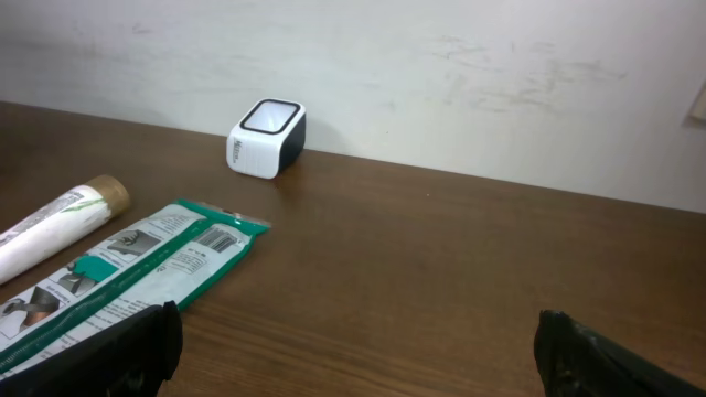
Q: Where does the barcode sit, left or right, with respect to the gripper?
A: Left.
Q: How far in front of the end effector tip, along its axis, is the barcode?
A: Around 25.0 cm.
